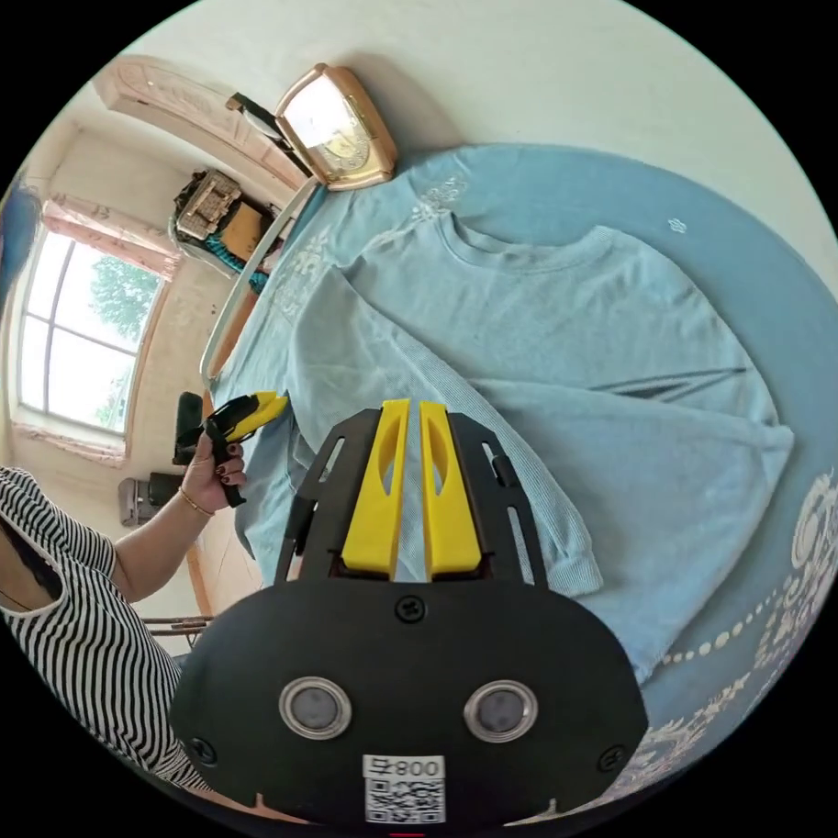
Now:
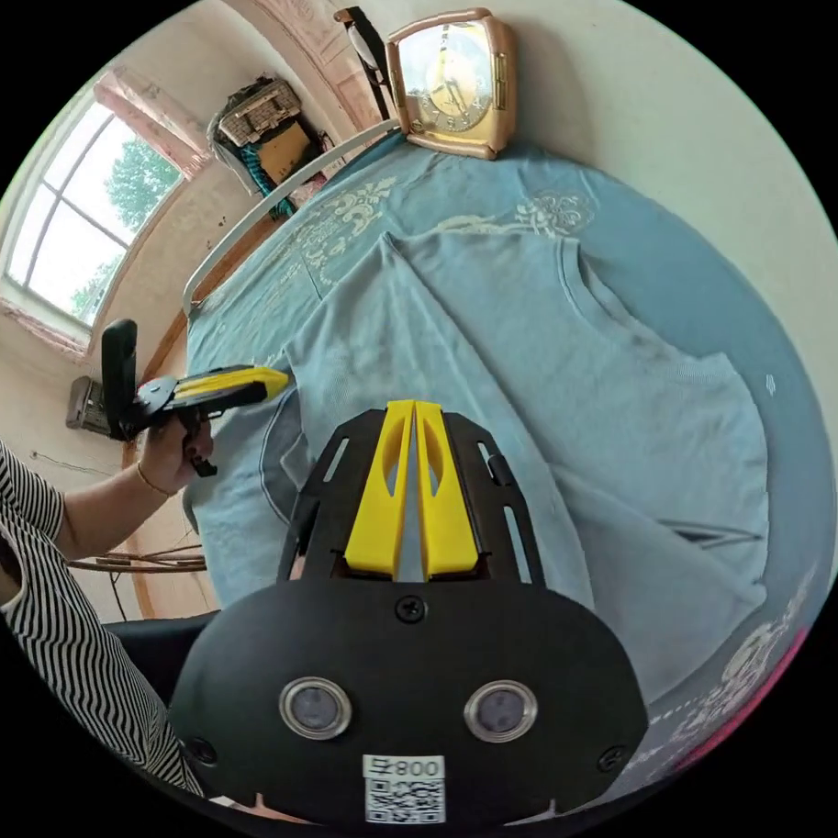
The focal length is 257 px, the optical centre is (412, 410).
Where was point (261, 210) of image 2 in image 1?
[241, 287]
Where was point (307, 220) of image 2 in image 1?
[278, 283]
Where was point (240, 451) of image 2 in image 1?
[272, 465]
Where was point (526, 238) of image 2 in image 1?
[418, 228]
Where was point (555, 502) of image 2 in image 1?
[481, 403]
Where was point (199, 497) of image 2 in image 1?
[249, 520]
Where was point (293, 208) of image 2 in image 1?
[267, 278]
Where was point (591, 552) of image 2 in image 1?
[529, 434]
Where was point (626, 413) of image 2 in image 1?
[520, 313]
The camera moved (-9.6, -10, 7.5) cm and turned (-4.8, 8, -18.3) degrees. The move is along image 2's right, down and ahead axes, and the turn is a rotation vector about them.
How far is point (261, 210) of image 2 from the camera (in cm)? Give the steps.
In image 1: (241, 287)
Lens distortion: too large to triangulate
Estimated depth: about 54.6 cm
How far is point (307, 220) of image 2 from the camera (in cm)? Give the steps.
In image 1: (278, 283)
Lens distortion: too large to triangulate
Estimated depth: about 55.9 cm
